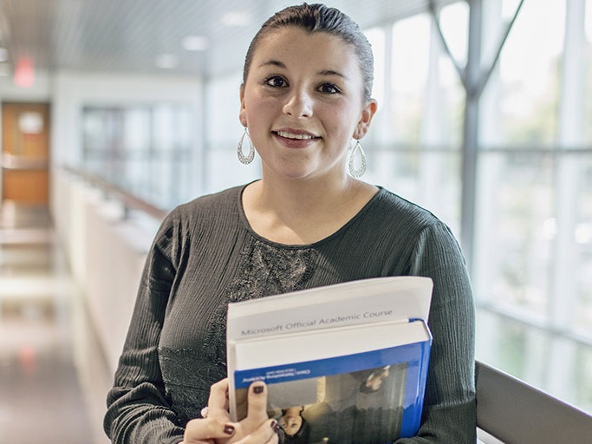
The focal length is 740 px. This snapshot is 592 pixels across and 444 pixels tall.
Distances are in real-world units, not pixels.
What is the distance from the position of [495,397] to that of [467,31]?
8174 millimetres

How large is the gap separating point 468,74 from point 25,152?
14.6 metres

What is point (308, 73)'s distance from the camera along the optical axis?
1345mm

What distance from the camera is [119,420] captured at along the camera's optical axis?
1.45 metres

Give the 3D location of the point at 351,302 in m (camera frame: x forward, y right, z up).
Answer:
(1.05, 0.08, -0.11)

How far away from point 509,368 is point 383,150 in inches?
163

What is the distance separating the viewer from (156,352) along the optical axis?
148 centimetres

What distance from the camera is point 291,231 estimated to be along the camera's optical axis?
4.73ft

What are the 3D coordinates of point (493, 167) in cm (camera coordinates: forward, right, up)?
(888, 238, 65)

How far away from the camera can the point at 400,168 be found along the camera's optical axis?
10.9 meters

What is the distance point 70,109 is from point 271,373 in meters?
18.4

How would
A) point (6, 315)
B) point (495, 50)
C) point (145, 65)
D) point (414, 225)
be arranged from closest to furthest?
1. point (414, 225)
2. point (6, 315)
3. point (495, 50)
4. point (145, 65)

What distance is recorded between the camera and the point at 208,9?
33.2 feet

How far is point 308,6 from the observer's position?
1392 mm

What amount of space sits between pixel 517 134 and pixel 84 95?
13.0m

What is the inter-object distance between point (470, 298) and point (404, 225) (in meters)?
0.18

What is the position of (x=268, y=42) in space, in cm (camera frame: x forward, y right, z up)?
(139, -5, 34)

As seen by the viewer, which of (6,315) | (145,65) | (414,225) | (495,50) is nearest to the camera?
(414,225)

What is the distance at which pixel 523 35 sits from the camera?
27.1ft

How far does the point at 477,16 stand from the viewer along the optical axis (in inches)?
342

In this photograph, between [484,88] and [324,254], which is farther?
[484,88]

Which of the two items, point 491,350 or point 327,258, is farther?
point 491,350
